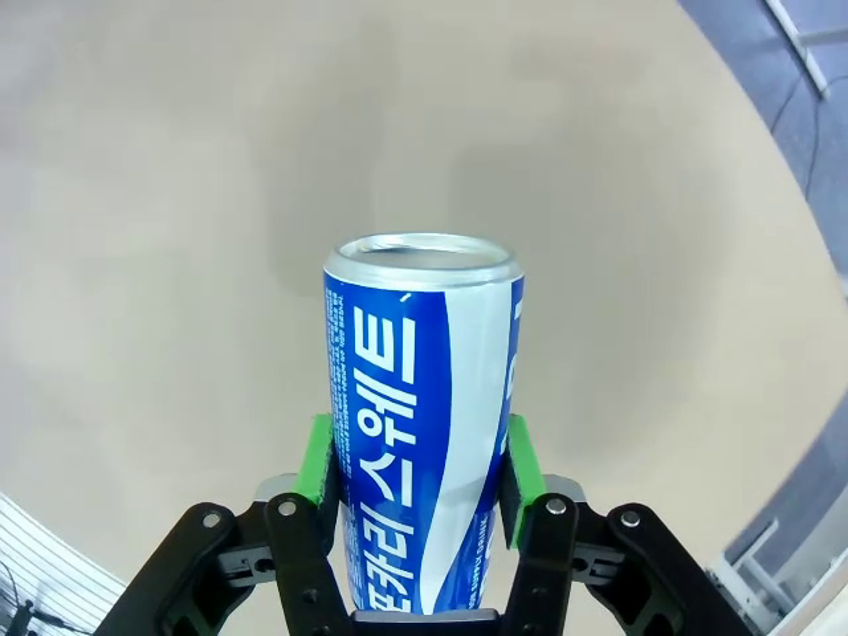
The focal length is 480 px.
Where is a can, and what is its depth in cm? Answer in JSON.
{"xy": [422, 305], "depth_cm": 9.8}
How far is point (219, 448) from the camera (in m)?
0.275
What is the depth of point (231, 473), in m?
0.282
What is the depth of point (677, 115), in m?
0.259
